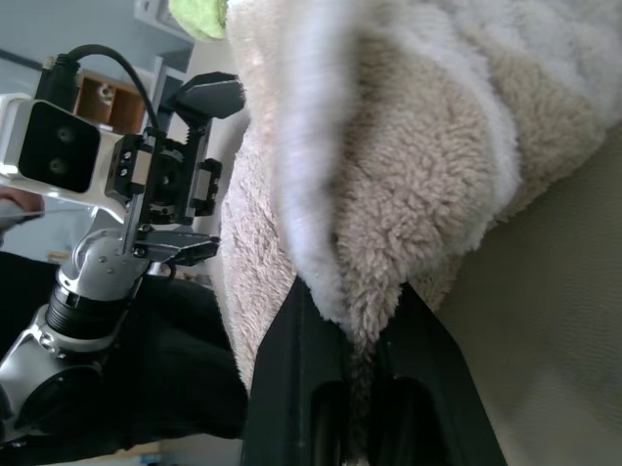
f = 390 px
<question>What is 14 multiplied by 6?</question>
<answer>14 multiplied by 6 is 84.</answer>
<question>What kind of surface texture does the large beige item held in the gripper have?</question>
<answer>It has a soft, fluffy, looped pile.</answer>
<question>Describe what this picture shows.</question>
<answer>A black gripper pinches a fluffy beige and white cloth on a pale surface, with another robot arm to the left and a bit of green cloth at the top.</answer>
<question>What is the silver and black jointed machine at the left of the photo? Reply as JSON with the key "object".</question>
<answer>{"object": "robot arm"}</answer>
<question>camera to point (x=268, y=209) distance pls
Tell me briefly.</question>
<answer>Looks like 10.4 cm.</answer>
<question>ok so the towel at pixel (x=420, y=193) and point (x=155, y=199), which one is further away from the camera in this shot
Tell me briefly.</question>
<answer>Point (x=155, y=199) is the farther one.</answer>
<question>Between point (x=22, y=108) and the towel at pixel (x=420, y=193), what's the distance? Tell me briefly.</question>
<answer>The distance is about 22.1 cm.</answer>
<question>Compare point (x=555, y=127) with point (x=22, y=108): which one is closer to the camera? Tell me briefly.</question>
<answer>Point (x=555, y=127), by the look of it.</answer>
